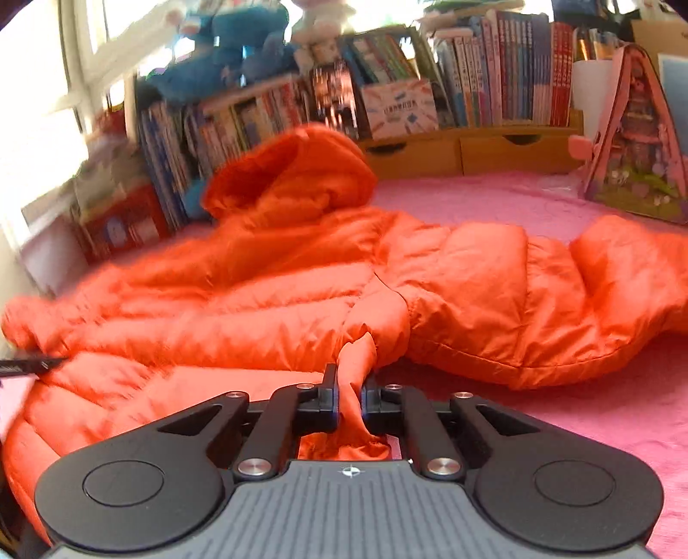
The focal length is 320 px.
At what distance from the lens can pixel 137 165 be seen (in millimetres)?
548

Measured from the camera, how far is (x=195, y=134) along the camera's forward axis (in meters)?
0.543

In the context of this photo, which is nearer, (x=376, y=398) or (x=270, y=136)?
(x=376, y=398)

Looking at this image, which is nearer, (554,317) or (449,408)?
(449,408)

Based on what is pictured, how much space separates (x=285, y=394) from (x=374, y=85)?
20.47 inches

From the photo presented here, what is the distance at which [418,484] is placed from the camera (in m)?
0.051

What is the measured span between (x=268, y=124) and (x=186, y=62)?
22.6 cm

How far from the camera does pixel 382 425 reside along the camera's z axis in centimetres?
9.0

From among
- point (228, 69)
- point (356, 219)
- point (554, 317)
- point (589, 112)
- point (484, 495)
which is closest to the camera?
point (484, 495)

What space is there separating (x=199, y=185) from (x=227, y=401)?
601 mm

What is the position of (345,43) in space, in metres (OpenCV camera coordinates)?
(-0.011, -0.455, 0.457)

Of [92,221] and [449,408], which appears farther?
[92,221]

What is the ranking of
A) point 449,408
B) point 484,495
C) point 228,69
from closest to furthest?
point 484,495 → point 449,408 → point 228,69

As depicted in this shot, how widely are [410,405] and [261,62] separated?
24.86 inches

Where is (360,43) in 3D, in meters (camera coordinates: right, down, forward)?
(0.017, -0.455, 0.455)

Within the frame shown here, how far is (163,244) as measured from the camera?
24.01 inches

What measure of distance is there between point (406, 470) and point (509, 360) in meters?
0.142

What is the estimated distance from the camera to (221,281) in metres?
0.312

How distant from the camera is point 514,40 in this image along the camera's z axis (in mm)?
374

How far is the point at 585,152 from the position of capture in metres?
0.348

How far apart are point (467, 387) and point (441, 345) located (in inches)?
1.73

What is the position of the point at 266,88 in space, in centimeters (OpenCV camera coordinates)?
(-15.6, -38.1, 49.6)

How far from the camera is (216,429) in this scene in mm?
67
